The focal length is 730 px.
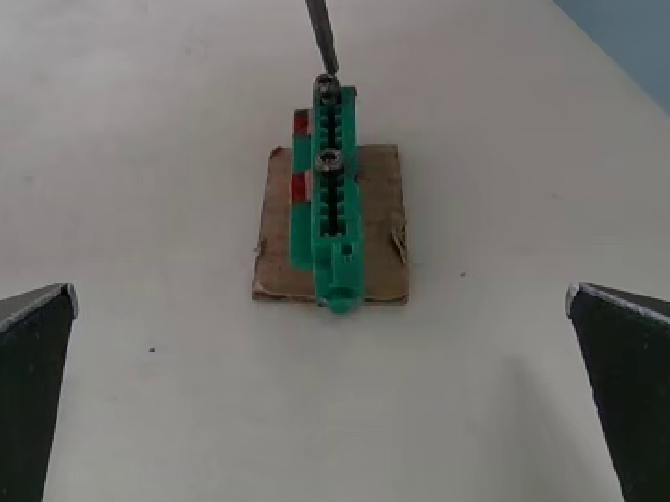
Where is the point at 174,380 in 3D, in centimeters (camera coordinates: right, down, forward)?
(-2.7, 2.2, 12.0)

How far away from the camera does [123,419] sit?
115mm

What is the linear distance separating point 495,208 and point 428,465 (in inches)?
2.18

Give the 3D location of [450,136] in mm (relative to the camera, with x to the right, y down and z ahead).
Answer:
(24, -24, 158)

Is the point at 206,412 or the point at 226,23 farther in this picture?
the point at 226,23

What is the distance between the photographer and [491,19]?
0.190m

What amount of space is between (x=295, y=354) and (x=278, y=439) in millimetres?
16

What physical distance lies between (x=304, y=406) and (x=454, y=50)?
0.338 ft

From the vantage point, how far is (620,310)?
0.301 feet

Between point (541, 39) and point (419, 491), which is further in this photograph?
point (541, 39)

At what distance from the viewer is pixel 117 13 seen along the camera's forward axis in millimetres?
202

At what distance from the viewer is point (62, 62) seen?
18.8cm

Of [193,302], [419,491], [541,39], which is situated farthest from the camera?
[541,39]

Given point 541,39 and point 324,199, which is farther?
point 541,39

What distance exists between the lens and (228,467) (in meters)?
0.109

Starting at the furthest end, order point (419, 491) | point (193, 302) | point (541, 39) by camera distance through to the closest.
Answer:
point (541, 39) > point (193, 302) > point (419, 491)

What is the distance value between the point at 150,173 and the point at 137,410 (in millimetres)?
59

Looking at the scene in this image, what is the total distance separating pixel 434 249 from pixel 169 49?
3.77 inches

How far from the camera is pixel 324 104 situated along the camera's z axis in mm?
139

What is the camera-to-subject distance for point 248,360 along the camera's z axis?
12.2 centimetres

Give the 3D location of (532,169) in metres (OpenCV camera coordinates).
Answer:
(0.039, -0.016, 0.150)

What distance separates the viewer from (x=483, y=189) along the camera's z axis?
0.147 metres
